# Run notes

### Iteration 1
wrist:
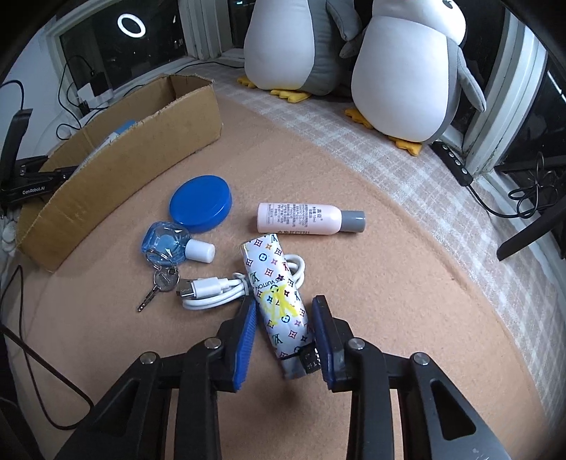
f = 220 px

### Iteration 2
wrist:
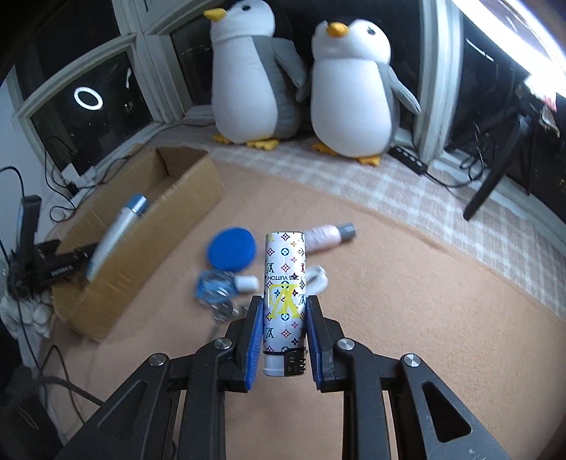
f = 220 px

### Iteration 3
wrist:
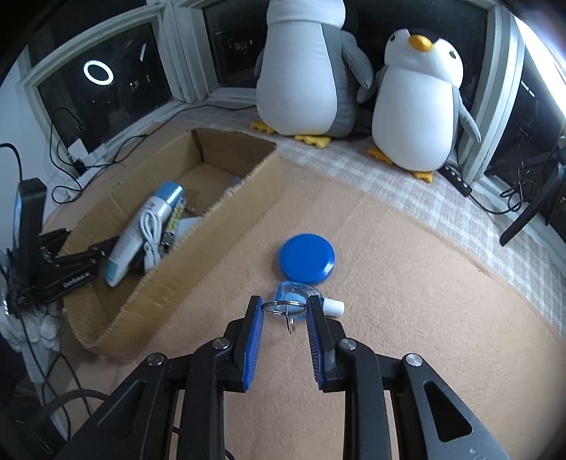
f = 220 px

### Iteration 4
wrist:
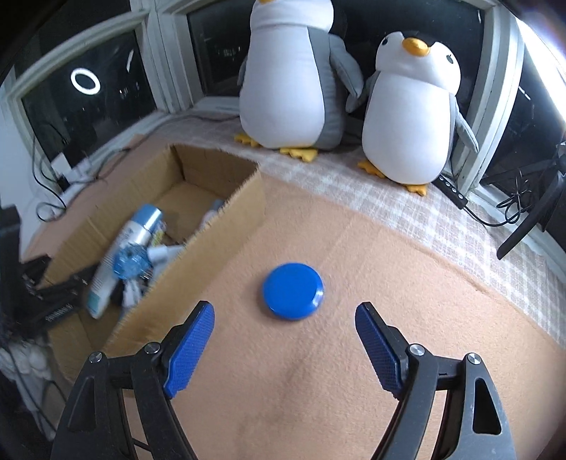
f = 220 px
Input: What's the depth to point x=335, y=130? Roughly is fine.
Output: Approx. 0.27 metres.
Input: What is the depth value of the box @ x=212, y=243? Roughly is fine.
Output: Approx. 0.16 metres.
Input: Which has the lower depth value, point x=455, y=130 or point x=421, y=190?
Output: Point x=455, y=130.
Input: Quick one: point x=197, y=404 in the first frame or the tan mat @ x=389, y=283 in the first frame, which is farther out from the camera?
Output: The tan mat @ x=389, y=283 in the first frame.
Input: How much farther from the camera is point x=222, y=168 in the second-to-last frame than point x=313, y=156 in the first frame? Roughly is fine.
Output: 0.09 metres.
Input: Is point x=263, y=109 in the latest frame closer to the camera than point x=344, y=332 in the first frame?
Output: Nope.
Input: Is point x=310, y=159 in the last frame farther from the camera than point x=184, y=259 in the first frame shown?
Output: Yep.
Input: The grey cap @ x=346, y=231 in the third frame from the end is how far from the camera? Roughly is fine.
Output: Approx. 0.20 metres.
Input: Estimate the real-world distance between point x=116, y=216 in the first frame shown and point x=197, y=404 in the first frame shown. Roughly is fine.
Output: Approx. 0.20 metres.
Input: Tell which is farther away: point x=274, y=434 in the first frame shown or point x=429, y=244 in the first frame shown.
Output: Point x=429, y=244 in the first frame shown.
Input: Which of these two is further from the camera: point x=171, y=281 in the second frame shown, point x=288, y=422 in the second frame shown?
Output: Point x=171, y=281 in the second frame shown.
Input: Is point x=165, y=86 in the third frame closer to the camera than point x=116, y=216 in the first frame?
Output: Nope.
